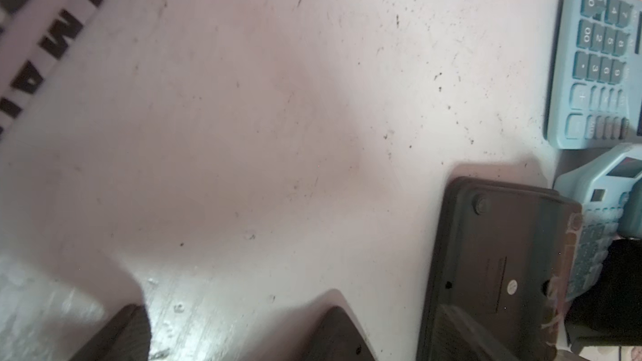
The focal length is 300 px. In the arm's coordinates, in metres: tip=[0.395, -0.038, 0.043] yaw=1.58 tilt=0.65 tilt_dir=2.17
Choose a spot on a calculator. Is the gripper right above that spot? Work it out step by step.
Calculator: at (621, 37)
Going straight down, the gripper lands at: (264, 278)
Error right in the picture ~ 0.305 m
Error up in the picture ~ 0.117 m
Picture right, in the arm's axes = (cos(yaw), sin(yaw)) = (cos(1.58), sin(1.58)) = (-0.009, 1.000)
Picture up, in the arm's axes = (-sin(yaw), cos(yaw)) = (-1.000, -0.009)
Move = error right * picture right + error up * picture up = 0.305 * (-0.009, 1.000) + 0.117 * (-1.000, -0.009) = (-0.120, 0.304) m
New position = tip + move = (0.395, -0.038) + (-0.120, 0.304) = (0.275, 0.266) m
Distance to move = sqrt((-0.120)**2 + 0.304**2) = 0.327 m
Lined up (within 0.02 m)? 0.327 >= 0.02, so no
